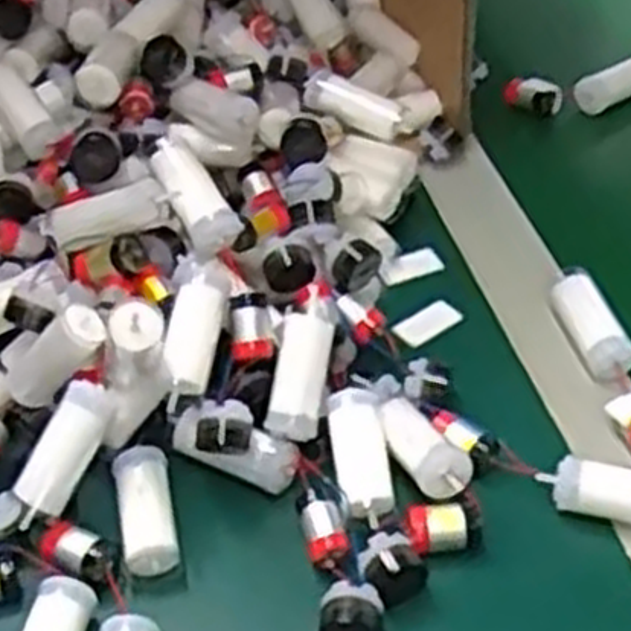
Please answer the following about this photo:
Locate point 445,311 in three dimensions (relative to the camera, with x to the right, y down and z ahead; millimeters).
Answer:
(60, -2, 540)

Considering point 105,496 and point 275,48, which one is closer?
point 105,496

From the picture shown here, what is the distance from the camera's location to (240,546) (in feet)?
1.480

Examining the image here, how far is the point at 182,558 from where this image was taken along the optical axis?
0.443 meters

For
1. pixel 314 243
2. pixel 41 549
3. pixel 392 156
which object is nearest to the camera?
pixel 41 549

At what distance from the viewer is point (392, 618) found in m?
0.421

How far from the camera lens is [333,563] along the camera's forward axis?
0.433 metres

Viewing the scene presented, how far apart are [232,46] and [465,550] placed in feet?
0.926

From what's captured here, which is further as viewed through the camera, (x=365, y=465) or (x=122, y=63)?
(x=122, y=63)

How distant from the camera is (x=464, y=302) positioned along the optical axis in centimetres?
54.4

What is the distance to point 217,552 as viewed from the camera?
44.9cm

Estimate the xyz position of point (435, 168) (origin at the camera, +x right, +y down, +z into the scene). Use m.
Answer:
(0.064, -0.078, 0.619)

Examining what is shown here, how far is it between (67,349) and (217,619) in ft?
0.379

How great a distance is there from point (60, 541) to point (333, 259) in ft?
0.525

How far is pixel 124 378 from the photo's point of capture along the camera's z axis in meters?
0.449

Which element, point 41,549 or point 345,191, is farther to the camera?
point 345,191

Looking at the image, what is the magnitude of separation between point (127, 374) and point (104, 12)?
0.638 feet

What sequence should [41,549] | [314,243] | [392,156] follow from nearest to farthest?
[41,549]
[314,243]
[392,156]

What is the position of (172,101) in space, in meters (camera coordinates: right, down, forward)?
(-0.068, -0.101, 0.546)

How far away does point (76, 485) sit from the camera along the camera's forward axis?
447mm

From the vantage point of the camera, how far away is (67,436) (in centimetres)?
43.3

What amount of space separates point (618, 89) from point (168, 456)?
354 mm

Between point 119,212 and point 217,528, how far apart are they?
0.433 feet
